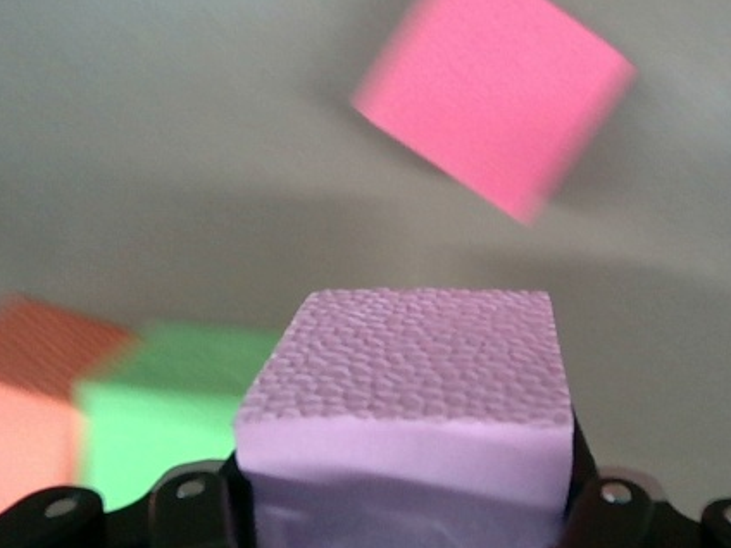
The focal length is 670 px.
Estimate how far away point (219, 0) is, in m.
0.250
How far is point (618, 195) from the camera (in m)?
0.267
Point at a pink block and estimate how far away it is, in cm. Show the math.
Position in the image: (490, 81)
Edges: (435, 165), (550, 3)
Apparent span = sqrt((550 - 435)**2 + (165 - 3)**2) = 199 px
True span ~ 5.8 cm
Distance = focal length * true span / apparent span = 670 * 5.8 / 199 = 19.5 cm
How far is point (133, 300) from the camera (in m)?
0.274
